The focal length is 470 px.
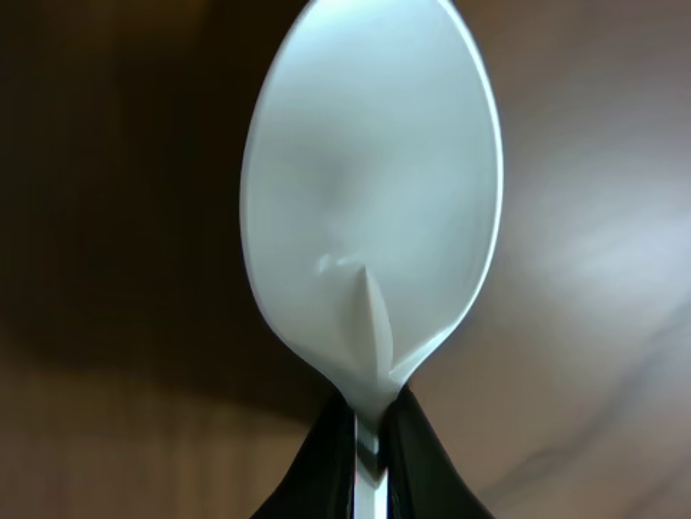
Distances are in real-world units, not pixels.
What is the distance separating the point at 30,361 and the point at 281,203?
0.217ft

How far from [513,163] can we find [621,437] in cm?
6.6

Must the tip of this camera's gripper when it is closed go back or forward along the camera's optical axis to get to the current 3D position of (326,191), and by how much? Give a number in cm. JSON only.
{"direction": "back", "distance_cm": 1.9}

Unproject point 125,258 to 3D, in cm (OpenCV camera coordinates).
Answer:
(-4.0, 0.0, 8.6)

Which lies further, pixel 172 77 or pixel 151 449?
pixel 151 449

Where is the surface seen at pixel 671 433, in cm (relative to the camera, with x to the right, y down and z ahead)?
(6.8, 3.6, 9.4)

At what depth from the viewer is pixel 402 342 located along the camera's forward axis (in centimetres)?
8.7

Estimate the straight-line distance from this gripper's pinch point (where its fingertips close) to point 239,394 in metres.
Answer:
0.026

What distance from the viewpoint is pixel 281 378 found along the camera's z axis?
0.313 ft

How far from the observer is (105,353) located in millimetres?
96

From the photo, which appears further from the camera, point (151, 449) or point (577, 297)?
point (151, 449)

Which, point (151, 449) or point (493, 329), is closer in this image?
point (493, 329)

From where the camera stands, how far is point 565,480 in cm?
10.3

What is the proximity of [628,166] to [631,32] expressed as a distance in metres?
0.019

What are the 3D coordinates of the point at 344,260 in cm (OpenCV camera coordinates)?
(0.0, 0.0, 8.0)

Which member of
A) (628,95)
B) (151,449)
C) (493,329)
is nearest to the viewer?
(628,95)

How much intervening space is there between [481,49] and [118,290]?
0.247 ft

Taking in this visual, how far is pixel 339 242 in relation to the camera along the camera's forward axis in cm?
7.9

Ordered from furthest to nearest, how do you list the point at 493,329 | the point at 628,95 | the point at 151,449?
the point at 151,449 → the point at 493,329 → the point at 628,95

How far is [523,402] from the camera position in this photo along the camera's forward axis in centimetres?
9.4

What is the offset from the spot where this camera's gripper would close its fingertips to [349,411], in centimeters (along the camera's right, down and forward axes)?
(-0.2, -0.7, -1.0)

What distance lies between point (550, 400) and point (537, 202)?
0.141 ft

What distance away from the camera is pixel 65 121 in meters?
0.075

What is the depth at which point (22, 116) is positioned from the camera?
0.075m

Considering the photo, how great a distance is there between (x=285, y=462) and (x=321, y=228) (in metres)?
0.059

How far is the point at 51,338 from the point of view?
9.5 cm

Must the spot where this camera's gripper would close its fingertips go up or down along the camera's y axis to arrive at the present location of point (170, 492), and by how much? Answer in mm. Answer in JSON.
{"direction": "down", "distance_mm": 22}
